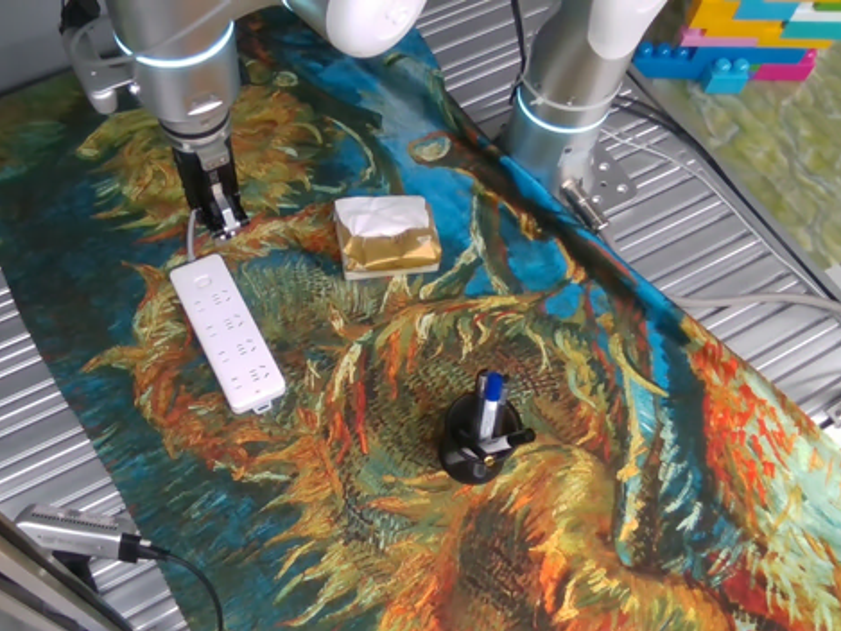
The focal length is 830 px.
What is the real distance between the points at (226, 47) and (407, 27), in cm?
16.3
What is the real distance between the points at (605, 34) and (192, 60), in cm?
48.9
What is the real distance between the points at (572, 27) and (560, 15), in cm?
2.4
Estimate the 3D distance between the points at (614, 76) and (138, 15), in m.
0.61
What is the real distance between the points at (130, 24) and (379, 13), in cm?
19.7
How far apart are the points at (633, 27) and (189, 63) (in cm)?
52.7
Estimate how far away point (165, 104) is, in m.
0.72
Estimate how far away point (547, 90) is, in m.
1.03
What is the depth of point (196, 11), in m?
0.65
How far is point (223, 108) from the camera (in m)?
0.75
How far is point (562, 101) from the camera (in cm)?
103.4
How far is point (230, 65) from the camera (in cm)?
72.5
